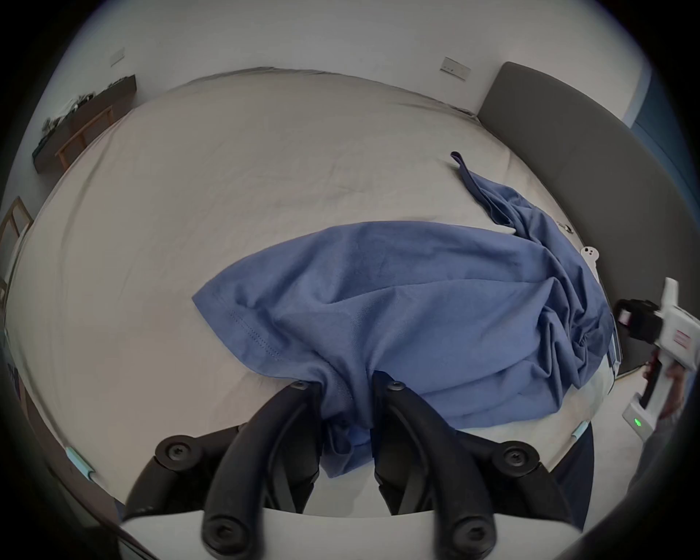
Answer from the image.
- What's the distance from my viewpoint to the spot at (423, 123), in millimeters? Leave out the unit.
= 442
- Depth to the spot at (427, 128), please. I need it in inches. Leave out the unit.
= 16
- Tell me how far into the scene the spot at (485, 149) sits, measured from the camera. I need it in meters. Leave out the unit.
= 0.48
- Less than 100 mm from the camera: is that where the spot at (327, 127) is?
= Nope.
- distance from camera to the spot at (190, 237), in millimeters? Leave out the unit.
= 152
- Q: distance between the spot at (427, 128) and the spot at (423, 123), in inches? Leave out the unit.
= 2
